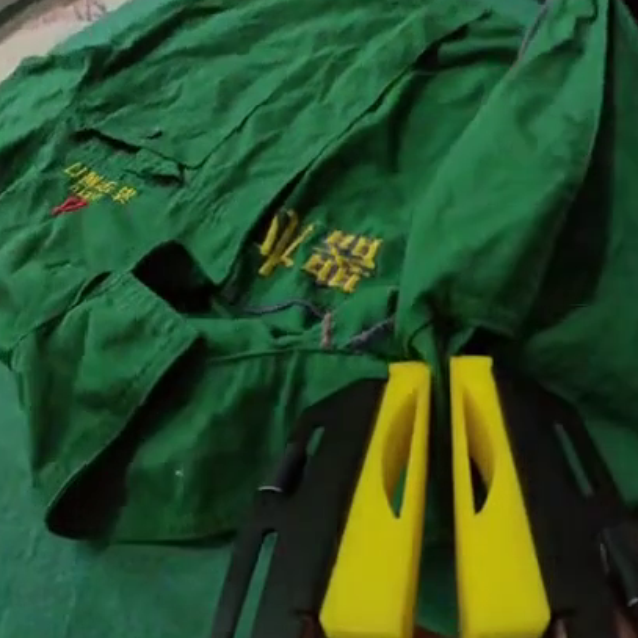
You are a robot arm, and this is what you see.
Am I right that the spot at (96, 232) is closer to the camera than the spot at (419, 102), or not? yes
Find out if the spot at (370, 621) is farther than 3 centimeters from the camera yes
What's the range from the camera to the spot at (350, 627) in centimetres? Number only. 5.8
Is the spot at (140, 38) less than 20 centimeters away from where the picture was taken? no
